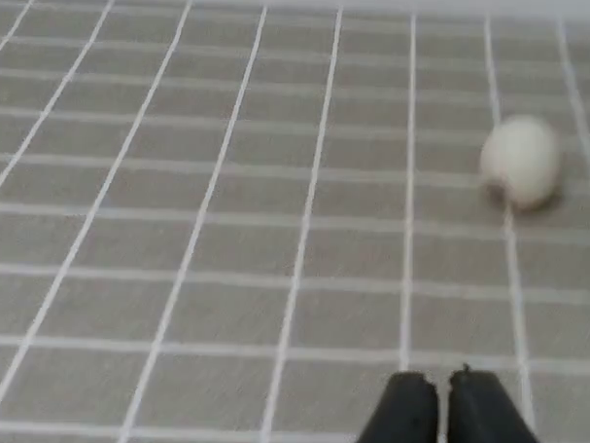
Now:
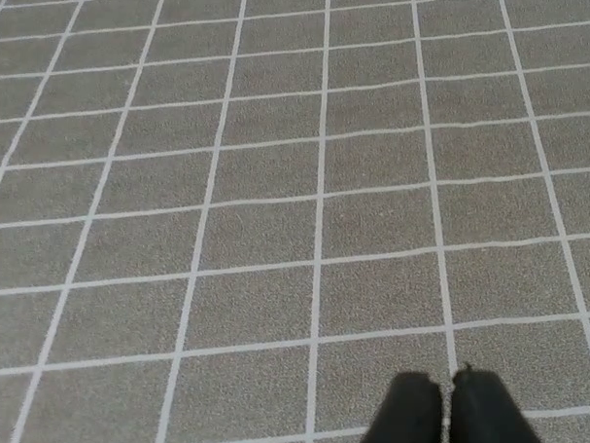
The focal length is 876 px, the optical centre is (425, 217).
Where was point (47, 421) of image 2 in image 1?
out of view
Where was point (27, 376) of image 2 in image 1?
out of view
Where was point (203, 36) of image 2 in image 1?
[204, 98]
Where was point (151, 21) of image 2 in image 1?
[155, 75]
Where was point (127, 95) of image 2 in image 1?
[121, 148]
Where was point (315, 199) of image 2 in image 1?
[289, 286]
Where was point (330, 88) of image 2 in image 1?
[321, 172]
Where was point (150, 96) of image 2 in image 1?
[143, 152]
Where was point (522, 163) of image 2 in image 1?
[495, 278]
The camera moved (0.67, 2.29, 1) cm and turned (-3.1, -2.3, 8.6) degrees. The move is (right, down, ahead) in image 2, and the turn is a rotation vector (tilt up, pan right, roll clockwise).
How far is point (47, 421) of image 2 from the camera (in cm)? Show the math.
Same point in image 1: out of view, so can't triangulate
Depth by eye ≈ 28.3 cm
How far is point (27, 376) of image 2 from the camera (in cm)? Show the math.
Same point in image 1: out of view, so can't triangulate
Depth by eye ≈ 29.7 cm
